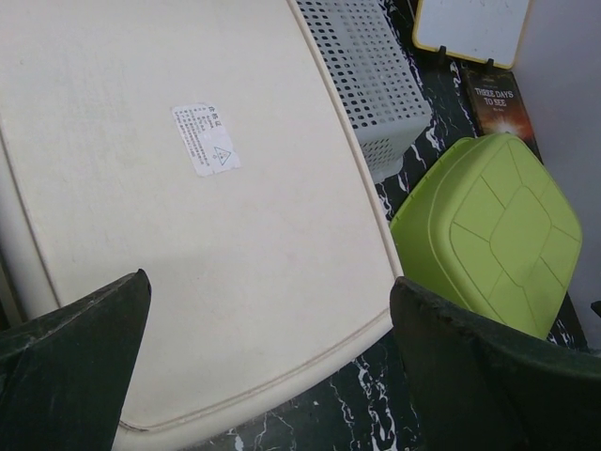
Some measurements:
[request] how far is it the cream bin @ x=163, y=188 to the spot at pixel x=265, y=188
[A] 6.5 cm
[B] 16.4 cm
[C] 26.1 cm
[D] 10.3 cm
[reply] [A] 6.5 cm
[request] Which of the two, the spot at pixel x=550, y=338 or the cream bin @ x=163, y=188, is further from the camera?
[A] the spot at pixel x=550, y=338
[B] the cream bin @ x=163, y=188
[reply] [A] the spot at pixel x=550, y=338
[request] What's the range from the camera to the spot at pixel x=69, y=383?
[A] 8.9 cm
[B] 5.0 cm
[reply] [A] 8.9 cm
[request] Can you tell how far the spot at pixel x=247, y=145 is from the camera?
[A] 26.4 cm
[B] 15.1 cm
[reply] [A] 26.4 cm
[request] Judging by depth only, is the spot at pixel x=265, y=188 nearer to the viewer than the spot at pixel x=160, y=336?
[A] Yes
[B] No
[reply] [B] No
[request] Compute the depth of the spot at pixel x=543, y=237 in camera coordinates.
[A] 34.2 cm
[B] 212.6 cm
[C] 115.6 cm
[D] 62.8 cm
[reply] [D] 62.8 cm
